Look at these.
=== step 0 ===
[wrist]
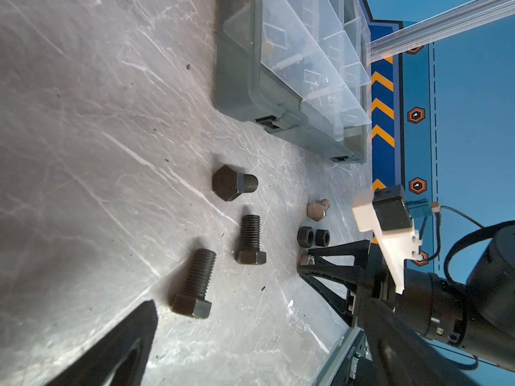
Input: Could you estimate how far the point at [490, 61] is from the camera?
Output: 53.5 cm
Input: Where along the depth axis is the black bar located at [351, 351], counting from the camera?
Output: 44.3 cm
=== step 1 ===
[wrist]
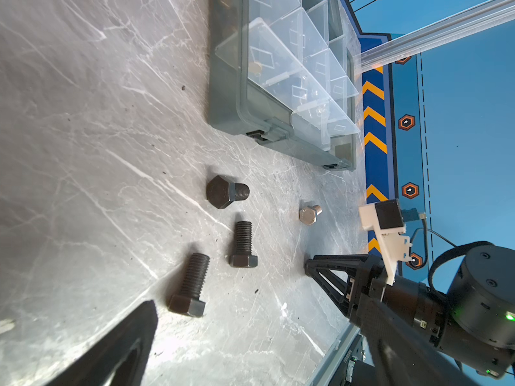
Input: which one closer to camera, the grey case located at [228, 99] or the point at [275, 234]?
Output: The grey case located at [228, 99]
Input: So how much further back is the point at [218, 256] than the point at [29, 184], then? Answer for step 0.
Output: 8.3 cm
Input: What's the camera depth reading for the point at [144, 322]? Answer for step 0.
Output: 8.6 cm
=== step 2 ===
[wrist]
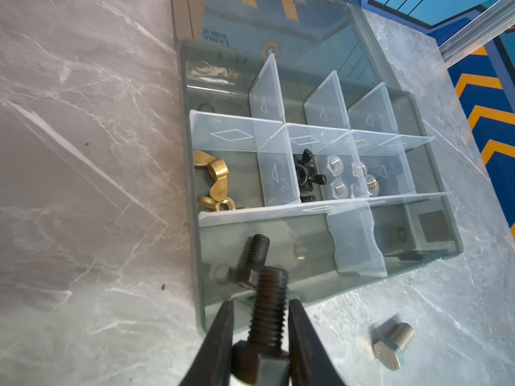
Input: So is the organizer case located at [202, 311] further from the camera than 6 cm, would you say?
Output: Yep
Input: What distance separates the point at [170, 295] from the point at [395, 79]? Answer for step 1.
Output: 82.5 cm
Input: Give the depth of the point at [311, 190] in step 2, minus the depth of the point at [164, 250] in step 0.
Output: 8.5 cm
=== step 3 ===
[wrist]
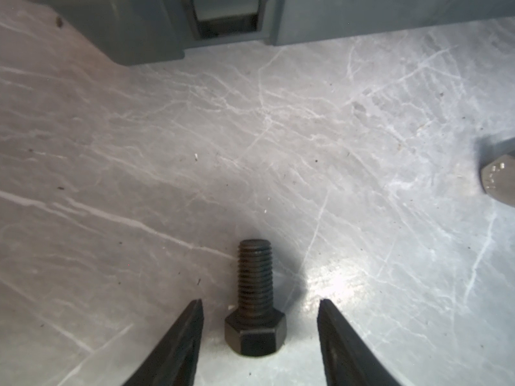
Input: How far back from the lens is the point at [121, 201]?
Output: 10.0 cm
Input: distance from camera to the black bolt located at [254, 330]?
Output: 8.5 cm
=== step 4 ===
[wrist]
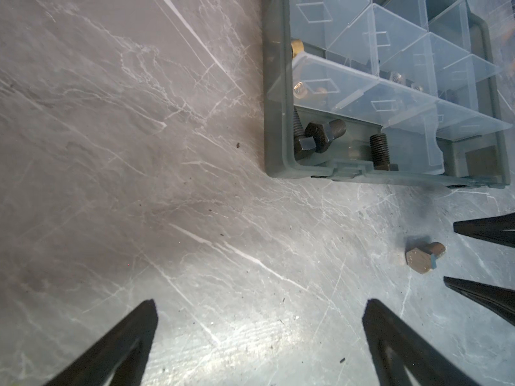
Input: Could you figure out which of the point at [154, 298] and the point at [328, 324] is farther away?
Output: The point at [328, 324]
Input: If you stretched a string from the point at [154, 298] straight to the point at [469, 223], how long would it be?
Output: 27.4 cm
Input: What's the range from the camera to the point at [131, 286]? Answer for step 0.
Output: 13.0 cm
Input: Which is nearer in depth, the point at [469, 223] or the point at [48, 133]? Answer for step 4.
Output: The point at [48, 133]
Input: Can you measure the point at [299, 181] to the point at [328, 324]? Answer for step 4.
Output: 12.1 cm
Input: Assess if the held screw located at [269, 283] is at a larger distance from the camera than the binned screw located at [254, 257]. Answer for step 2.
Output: Nope
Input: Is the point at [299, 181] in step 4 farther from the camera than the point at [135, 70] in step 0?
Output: Yep
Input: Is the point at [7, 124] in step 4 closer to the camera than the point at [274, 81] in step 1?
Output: Yep
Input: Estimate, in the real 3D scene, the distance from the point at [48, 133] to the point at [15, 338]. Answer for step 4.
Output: 10.7 cm
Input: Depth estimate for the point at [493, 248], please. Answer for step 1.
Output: 19.6 cm
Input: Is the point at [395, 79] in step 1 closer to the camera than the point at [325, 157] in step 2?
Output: Nope
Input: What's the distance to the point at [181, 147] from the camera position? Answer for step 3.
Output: 10.1 cm
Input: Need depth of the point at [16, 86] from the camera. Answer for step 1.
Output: 10.5 cm
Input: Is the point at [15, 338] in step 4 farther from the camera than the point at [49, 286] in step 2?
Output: Nope
